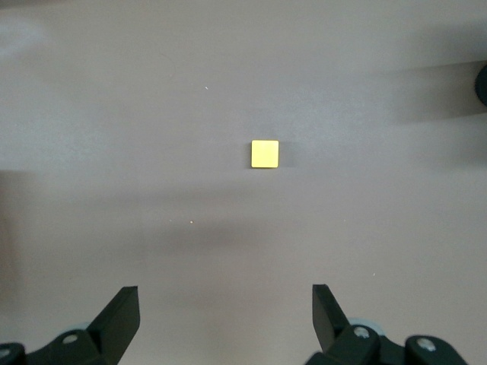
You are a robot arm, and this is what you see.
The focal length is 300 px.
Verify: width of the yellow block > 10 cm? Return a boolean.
false
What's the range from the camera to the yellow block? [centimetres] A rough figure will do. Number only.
54
